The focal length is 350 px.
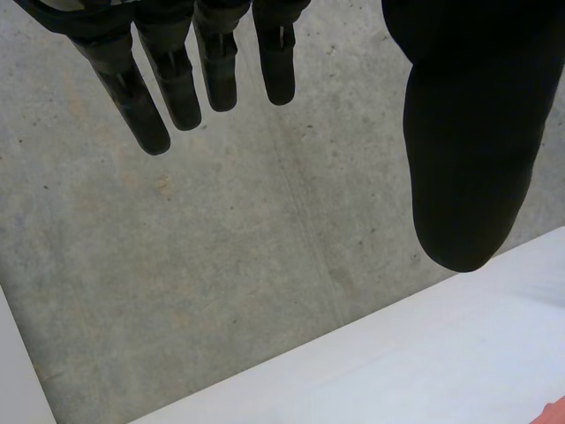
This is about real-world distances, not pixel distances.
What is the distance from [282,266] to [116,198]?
0.35 meters

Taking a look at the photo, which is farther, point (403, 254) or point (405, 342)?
point (403, 254)

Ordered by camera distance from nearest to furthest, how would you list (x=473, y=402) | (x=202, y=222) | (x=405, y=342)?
(x=473, y=402) < (x=405, y=342) < (x=202, y=222)

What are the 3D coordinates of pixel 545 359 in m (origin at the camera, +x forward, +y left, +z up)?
(0.425, -0.324, -0.179)

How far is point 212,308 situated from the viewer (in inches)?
27.13

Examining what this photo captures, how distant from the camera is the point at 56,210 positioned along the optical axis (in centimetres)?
63.4

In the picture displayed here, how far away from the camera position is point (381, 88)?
770 mm

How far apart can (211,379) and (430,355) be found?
418mm

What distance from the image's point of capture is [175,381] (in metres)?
0.67

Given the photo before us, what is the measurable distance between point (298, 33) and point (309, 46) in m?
0.04

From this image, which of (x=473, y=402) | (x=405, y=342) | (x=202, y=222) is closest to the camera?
(x=473, y=402)

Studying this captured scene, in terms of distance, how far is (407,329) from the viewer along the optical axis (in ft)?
2.04

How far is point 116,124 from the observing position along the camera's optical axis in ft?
2.16

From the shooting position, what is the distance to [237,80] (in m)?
0.70

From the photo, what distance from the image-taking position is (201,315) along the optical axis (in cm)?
68.5

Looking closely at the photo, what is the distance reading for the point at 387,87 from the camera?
2.537ft

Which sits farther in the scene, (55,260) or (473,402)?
(55,260)

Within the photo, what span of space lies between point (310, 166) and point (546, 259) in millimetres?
519

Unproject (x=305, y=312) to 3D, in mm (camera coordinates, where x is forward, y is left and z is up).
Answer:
(728, -47, -204)

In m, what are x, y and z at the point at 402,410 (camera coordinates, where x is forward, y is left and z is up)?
(0.425, -0.147, -0.242)

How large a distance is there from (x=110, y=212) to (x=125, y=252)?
0.08m

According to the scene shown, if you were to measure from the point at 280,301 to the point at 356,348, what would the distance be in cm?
17.8

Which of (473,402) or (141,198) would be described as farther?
(141,198)
